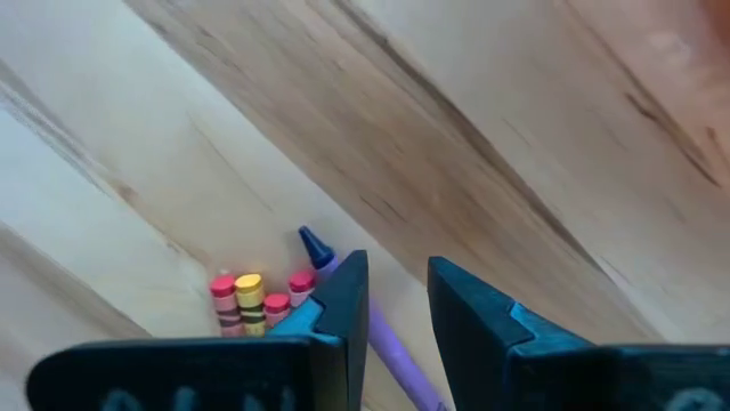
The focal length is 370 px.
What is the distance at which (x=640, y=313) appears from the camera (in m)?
0.117

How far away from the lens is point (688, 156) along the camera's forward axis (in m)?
0.099

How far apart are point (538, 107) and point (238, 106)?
8.1 cm

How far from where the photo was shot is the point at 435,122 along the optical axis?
0.101 metres

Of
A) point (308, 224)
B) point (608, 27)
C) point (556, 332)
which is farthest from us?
point (308, 224)

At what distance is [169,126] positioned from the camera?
10.7 cm

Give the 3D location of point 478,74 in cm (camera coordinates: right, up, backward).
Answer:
(2.8, 3.4, -9.6)

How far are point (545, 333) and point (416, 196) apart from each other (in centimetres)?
5.4

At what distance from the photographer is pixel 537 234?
110 millimetres

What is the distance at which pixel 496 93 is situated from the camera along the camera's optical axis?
0.097 m

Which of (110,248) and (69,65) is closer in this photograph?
(69,65)

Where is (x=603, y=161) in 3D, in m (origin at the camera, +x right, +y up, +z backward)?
(0.064, 0.012, -0.101)

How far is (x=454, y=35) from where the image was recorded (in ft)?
0.305

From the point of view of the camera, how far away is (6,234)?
12.4 cm

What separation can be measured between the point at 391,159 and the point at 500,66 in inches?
1.45

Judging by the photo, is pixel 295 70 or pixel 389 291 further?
pixel 389 291

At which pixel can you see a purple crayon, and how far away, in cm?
(382,333), 12.5 cm

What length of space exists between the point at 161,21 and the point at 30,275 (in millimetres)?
103
